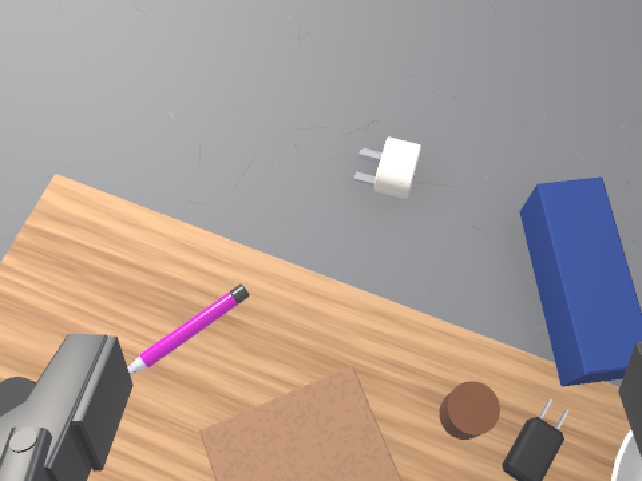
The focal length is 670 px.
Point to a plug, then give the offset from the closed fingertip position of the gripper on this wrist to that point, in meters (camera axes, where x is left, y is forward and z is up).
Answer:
[392,167], offset (-0.043, 0.358, 0.081)

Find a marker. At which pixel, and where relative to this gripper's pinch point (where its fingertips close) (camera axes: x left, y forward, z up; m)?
(189, 329), offset (0.104, 0.338, -0.037)

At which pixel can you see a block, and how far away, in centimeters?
(582, 281), 44.4 centimeters

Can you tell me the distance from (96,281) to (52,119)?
14.9 cm

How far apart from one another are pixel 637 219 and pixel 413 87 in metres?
0.209

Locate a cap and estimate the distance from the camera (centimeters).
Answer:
[8, 396], 46.7 centimeters

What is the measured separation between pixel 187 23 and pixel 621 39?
38.0 centimetres

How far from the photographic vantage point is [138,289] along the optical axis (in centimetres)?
50.5

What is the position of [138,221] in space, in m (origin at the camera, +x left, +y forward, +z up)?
(0.140, 0.525, 0.015)

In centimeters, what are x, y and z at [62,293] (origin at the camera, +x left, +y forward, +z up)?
(19.1, 50.5, -3.9)

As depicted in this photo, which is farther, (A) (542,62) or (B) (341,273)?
(A) (542,62)

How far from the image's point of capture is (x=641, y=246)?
1.668 ft

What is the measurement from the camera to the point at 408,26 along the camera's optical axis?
0.587 metres

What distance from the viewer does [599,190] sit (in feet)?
1.535

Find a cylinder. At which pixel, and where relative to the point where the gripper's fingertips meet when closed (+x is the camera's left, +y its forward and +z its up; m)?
(470,410), offset (-0.085, 0.286, -0.084)

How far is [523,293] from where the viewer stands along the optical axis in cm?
49.7

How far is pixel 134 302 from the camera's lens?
19.74 inches

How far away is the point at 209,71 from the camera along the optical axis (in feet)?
1.882

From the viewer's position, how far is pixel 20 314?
50.0 centimetres

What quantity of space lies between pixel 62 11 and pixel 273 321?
13.37 inches

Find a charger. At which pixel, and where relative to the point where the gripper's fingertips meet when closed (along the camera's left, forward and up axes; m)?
(534, 448), offset (-0.129, 0.293, -0.111)
